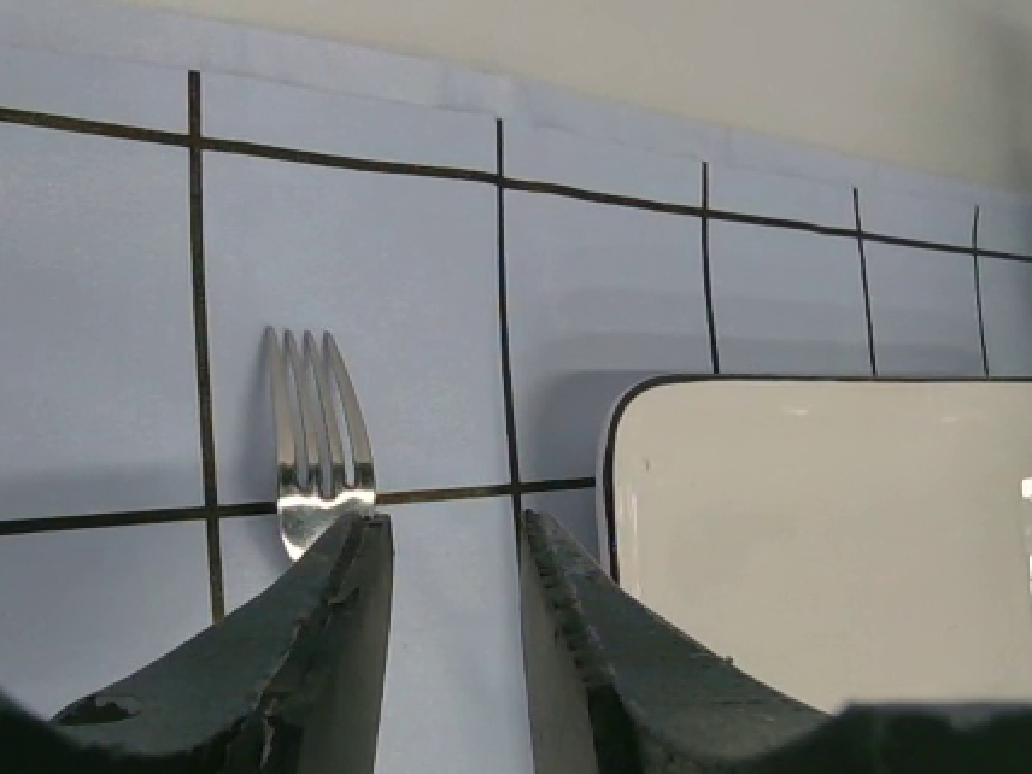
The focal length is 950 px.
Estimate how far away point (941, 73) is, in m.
0.39
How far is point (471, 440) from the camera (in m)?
0.24
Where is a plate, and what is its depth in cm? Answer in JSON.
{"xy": [862, 538], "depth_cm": 31.7}
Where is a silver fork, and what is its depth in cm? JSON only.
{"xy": [324, 483], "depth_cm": 21.9}
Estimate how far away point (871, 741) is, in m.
0.03
